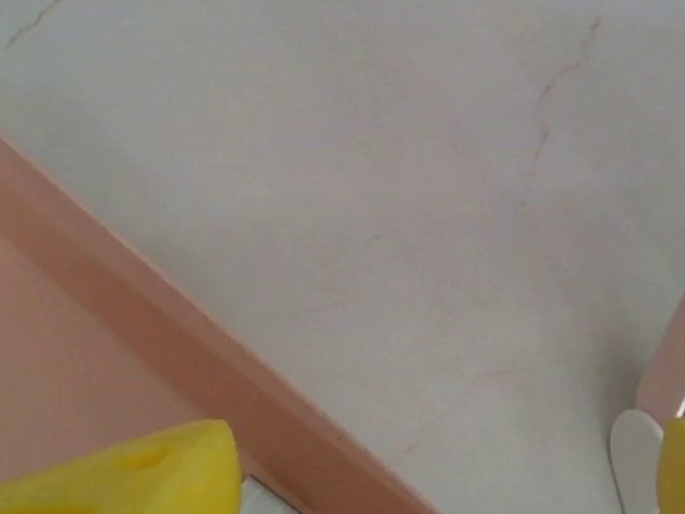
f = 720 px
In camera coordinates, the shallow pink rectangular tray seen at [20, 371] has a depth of 176 mm.
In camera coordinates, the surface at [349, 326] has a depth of 198 mm.
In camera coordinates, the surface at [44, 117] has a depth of 204 mm.
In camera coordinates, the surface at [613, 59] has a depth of 261 mm.
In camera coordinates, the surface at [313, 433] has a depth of 147 mm.
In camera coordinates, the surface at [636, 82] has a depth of 258 mm.
